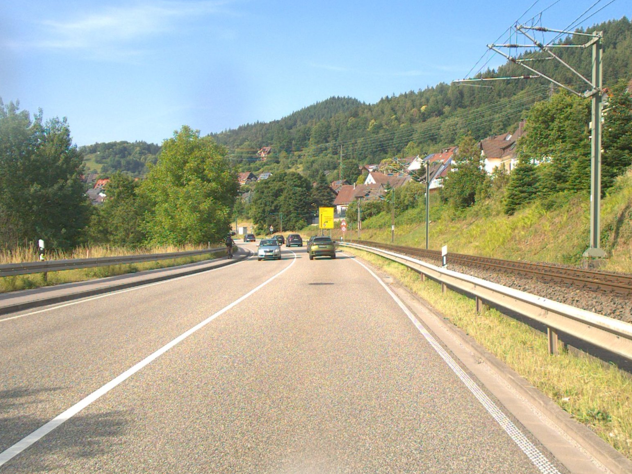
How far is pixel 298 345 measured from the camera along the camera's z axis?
9038 millimetres

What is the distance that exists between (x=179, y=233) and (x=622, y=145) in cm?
2983

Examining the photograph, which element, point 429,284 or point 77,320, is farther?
point 429,284

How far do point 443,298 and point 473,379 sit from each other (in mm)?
7023

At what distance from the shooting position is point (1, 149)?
163 ft

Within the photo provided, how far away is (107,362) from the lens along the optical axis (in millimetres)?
7876

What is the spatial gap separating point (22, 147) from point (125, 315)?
45.2 meters

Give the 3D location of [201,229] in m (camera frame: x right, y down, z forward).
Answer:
(-8.81, -0.58, 51.49)

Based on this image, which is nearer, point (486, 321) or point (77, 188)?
point (486, 321)

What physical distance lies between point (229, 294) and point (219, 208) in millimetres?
35341

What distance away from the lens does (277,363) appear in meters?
7.86

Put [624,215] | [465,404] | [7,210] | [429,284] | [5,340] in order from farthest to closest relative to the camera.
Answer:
1. [7,210]
2. [624,215]
3. [429,284]
4. [5,340]
5. [465,404]

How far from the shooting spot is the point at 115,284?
20.0 metres

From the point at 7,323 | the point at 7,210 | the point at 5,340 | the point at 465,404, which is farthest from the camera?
the point at 7,210

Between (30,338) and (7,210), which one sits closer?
(30,338)

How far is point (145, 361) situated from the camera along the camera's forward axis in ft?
26.2

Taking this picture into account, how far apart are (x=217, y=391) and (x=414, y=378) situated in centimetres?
215

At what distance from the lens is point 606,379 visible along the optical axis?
6.32 metres

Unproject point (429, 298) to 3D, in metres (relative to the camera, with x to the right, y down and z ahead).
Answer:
(2.52, 1.30, 14.65)

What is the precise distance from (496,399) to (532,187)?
46409 mm

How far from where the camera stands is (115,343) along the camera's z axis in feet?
30.6

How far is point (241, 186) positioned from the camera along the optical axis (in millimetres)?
65112

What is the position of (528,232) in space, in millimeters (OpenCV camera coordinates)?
(13094, -284, 40518)
